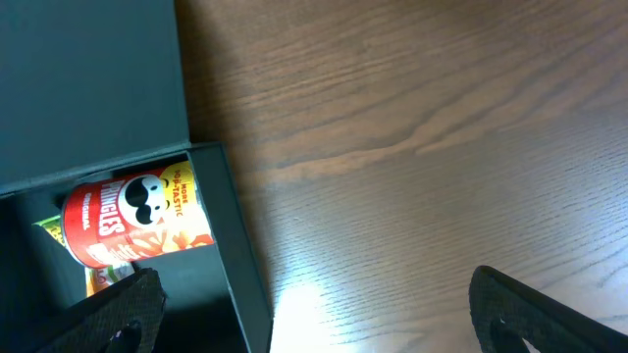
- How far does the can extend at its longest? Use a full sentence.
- Physically, the can is about 3.8 inches in length.
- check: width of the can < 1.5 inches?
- Nope
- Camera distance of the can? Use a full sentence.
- From where the picture was taken, the can is about 8.5 inches away.
